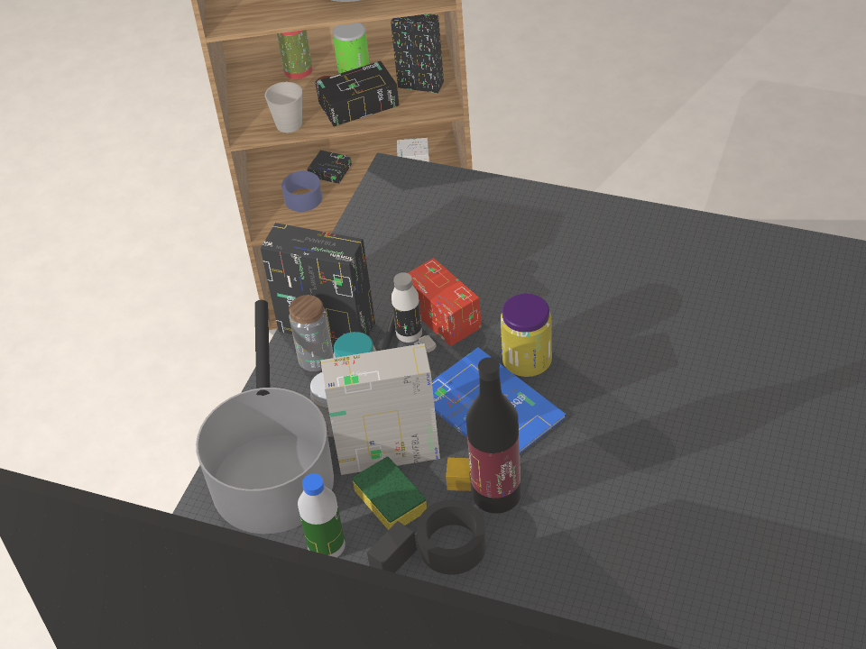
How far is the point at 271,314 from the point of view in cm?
356.3

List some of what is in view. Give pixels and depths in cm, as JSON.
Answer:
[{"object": "bottle", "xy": [493, 443], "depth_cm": 206.7}]

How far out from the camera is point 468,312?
94.77 inches

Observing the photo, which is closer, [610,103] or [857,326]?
[857,326]

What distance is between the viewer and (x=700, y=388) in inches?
91.81

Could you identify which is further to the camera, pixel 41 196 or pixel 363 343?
pixel 41 196

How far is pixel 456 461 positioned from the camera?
2218 millimetres

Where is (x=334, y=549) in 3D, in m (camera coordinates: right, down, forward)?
(-0.148, 0.336, 2.140)

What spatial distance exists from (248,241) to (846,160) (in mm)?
1626

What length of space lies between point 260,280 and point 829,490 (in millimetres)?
1649

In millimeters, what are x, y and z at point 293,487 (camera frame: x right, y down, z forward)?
(-207, 242, 2130)

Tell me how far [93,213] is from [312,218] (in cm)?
82.4

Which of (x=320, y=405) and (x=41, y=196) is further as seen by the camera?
(x=41, y=196)

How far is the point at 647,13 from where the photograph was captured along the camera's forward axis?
14.198 feet

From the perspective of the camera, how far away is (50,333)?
358.5 cm

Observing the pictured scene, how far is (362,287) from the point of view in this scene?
2.377 m

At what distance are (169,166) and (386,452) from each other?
198.6 cm

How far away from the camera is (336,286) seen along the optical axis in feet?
7.686
